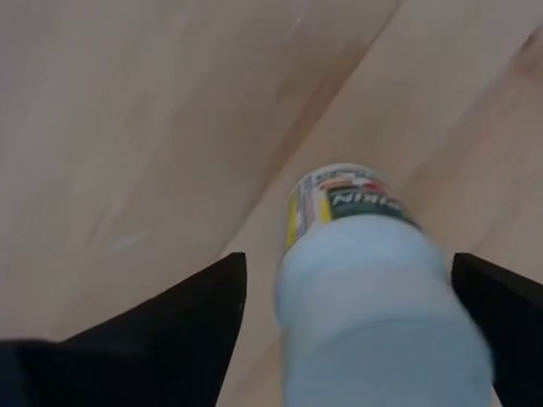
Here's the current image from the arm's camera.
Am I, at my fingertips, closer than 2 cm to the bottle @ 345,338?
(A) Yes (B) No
B
